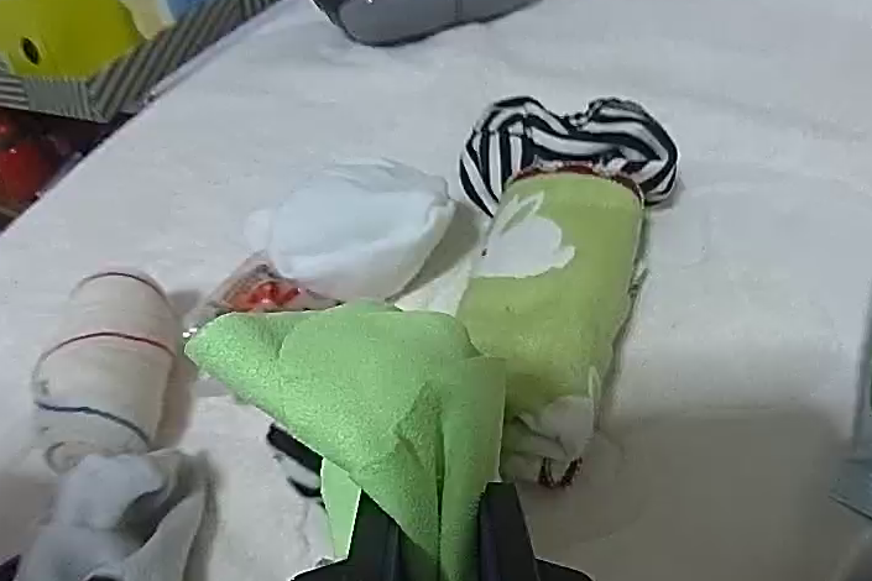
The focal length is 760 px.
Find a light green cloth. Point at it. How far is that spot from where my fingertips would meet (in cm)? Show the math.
Where the fingertips would meet: at (435, 526), depth ≈ 12.9 cm
Light green cloth: at (547, 298), depth ≈ 23.0 cm
Forward = object depth - fingertip depth = 23.0 - 12.9 = 10.1 cm
Right of the fingertips ≈ 3.5 cm
Down from the fingertips ≈ -4.2 cm
Straight-line distance = √(forward² + right² + down²) = √(10.1² + 3.5² + (-4.2)²) = 11.5 cm
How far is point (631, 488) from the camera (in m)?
0.215
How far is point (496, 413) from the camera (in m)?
0.136
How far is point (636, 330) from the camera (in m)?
0.256
